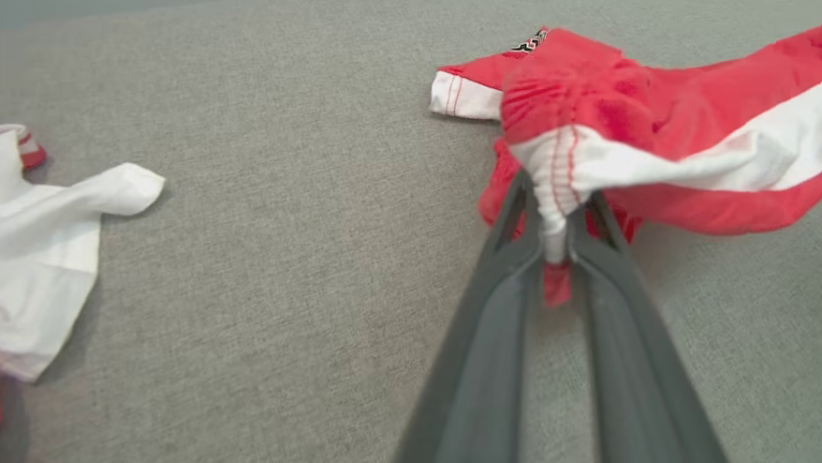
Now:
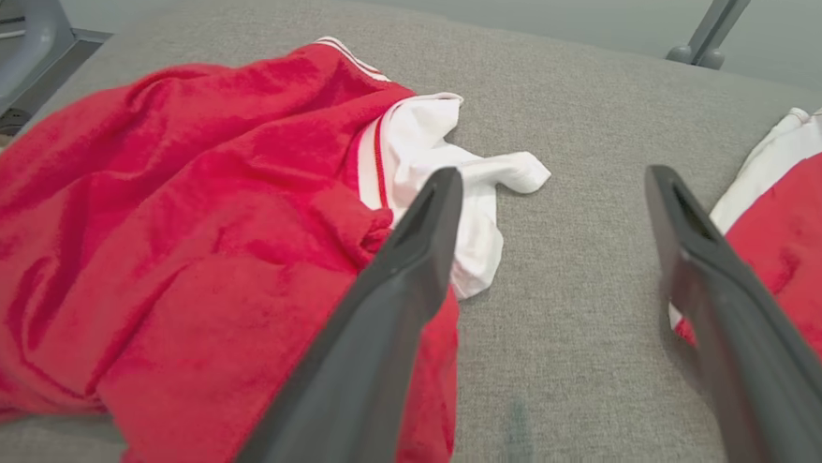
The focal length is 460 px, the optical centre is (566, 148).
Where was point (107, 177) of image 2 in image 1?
out of view
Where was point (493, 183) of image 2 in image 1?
[91, 216]
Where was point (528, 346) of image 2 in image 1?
[140, 398]
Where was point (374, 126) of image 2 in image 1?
out of view
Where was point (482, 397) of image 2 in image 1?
out of view
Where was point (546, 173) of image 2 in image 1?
[158, 180]
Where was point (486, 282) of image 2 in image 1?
[48, 352]
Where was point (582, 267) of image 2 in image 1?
[221, 276]
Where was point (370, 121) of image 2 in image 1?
out of view
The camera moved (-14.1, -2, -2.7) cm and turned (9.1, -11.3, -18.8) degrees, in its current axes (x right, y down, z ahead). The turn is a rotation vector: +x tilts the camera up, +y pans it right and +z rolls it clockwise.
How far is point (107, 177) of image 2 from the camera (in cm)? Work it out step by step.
Match in image 1: out of view, so can't triangulate
Depth by eye: about 17.9 cm
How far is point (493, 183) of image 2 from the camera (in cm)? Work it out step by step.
Match in image 1: (91, 216)
Lens distortion: too large to triangulate
Depth by eye: about 26.5 cm
